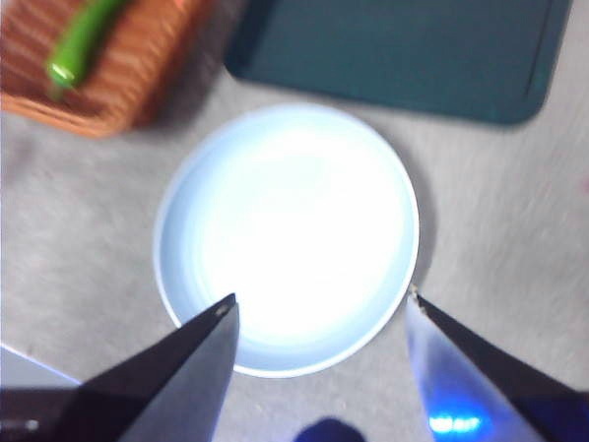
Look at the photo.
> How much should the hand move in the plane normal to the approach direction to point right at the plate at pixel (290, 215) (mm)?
25mm to the left, then 49mm down
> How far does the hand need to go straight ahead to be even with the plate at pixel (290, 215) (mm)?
roughly 207mm
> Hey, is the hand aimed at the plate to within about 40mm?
no
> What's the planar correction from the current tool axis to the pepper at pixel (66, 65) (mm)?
226mm to the left, then 57mm up
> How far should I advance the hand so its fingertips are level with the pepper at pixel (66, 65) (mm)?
roughly 302mm
